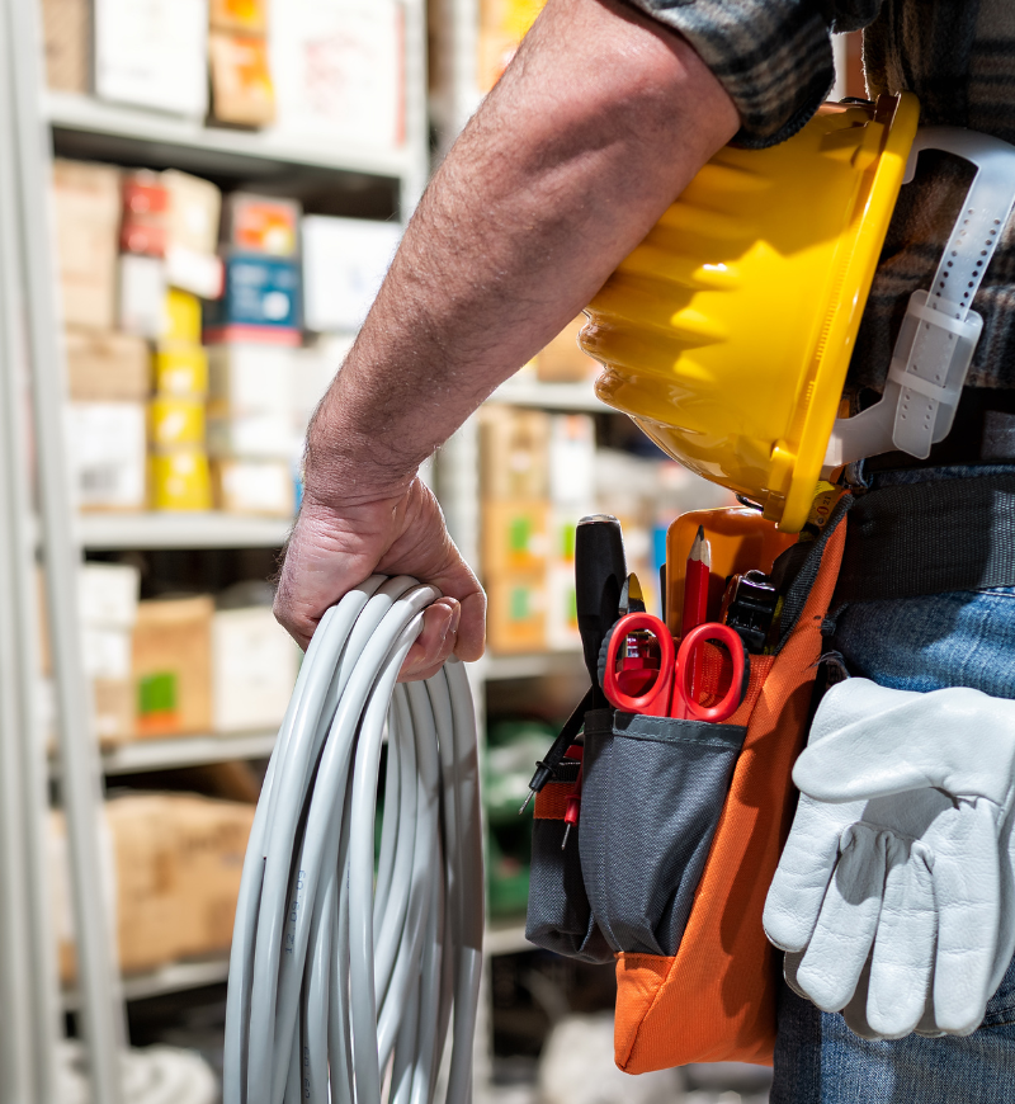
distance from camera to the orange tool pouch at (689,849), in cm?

roughly 75.3 cm

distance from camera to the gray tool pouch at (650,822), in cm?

roughly 74.9 cm

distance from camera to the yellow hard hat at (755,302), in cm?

roughly 70.3 cm

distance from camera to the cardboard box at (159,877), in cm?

roughly 152.3 cm

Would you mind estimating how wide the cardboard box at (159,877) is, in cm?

roughly 22.2 cm

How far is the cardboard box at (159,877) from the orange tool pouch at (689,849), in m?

roughly 0.895 m

